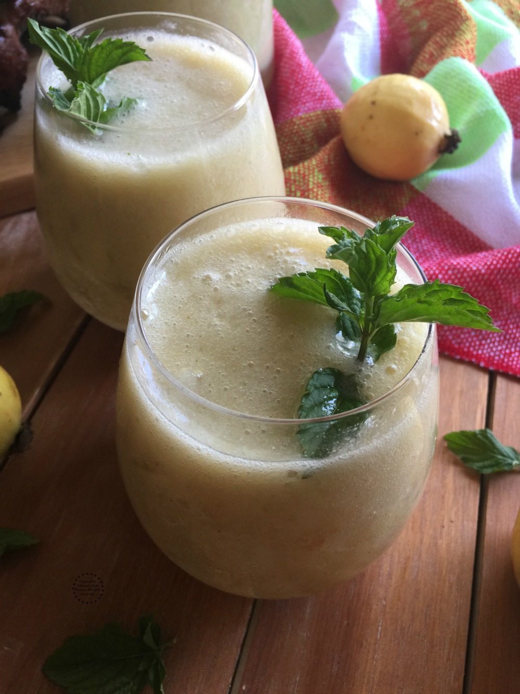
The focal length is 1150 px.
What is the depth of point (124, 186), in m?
0.365
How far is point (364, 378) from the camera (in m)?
0.297
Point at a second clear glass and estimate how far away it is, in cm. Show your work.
Position in the image: (148, 154)
Edges: (60, 279), (234, 35)
Apparent size = √((234 − 60)² + (279 − 35)²) = 300 px
True size ≈ 10.0 cm
Distance from the camera = focal length × true size ÷ apparent size = 1150 × 10.0 ÷ 300 = 38.3 cm
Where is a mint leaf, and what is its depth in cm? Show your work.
Position in the image: (434, 307)
Edges: (378, 303), (488, 312)
Apparent size = √((488 − 378)² + (312 − 303)²) = 110 px
True size ≈ 2.8 cm
Distance from the camera = focal length × true size ÷ apparent size = 1150 × 2.8 ÷ 110 = 29.3 cm
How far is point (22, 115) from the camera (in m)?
0.501
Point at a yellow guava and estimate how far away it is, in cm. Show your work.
Position in the image: (397, 126)
Edges: (341, 121), (457, 133)
Apparent size = √((457 − 341)² + (133 − 121)²) = 117 px
True size ≈ 5.0 cm
Distance from the camera = focal length × true size ÷ apparent size = 1150 × 5.0 ÷ 117 = 49.1 cm
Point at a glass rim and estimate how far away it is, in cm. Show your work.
Position in the image: (236, 412)
Edges: (137, 289), (426, 350)
Apparent size = √((426 − 137)² + (350 − 289)²) = 295 px
True size ≈ 7.6 cm
Distance from the camera = focal length × true size ÷ apparent size = 1150 × 7.6 ÷ 295 = 29.6 cm
